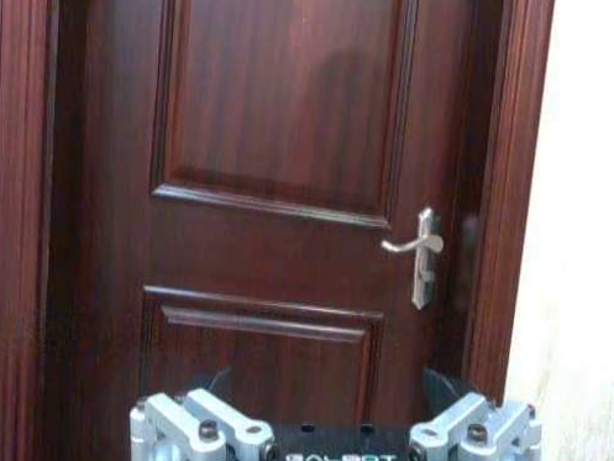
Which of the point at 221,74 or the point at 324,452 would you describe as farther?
the point at 221,74

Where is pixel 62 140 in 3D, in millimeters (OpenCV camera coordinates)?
(-397, -110, 661)

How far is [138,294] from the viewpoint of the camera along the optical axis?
0.762 m

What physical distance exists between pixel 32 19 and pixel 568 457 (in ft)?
3.557

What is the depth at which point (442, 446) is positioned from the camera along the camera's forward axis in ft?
0.439

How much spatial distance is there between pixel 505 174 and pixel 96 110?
0.720 meters

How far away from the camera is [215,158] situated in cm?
75.9

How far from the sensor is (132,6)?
2.386ft

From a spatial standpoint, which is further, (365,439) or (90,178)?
(90,178)

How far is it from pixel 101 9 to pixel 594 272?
37.57 inches

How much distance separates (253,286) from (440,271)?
36.8cm

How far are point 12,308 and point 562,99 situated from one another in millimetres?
963

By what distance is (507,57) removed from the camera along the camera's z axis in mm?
694

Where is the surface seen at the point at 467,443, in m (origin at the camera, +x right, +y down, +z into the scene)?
(0.055, 0.055, 0.137)

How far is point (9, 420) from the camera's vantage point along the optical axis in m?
0.650

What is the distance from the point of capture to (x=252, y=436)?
0.462 feet

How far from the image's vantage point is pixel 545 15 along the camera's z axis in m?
0.680

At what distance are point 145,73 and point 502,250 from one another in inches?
26.49

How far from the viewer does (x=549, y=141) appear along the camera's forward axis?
72.5 centimetres

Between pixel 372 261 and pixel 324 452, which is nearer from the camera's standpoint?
pixel 324 452

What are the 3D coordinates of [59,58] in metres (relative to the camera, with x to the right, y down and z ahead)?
(-0.389, -0.202, 0.642)
